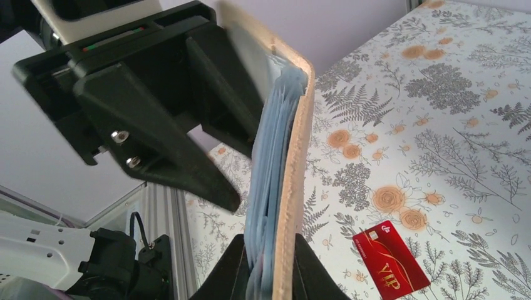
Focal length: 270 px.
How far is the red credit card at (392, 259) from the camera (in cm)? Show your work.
Physical span: about 5.3 cm
Endpoints: (369, 271), (409, 251)
Span in pixels = sqrt((409 - 369)^2 + (271 - 251)^2) = 45 px
Depth = focal length * physical span / span in pixels = 270 * 5.3 / 45 = 31.8 cm
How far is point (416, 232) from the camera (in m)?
0.325
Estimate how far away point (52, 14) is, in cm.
11.5
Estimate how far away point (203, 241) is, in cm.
48.2
